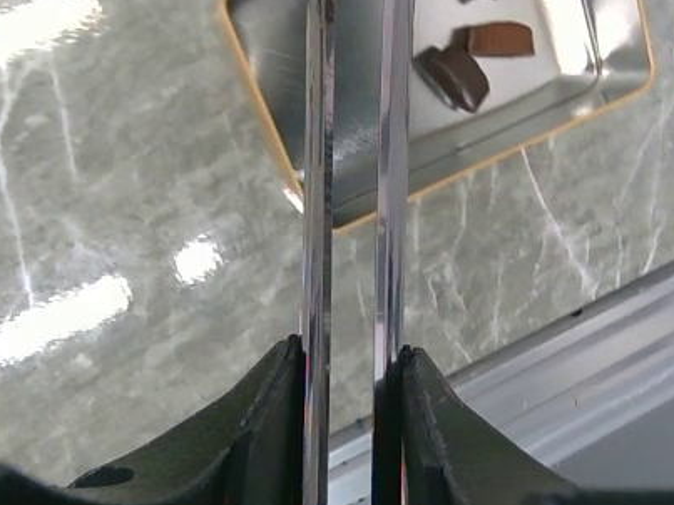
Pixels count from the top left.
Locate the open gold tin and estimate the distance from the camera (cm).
(609, 67), 35.9 centimeters

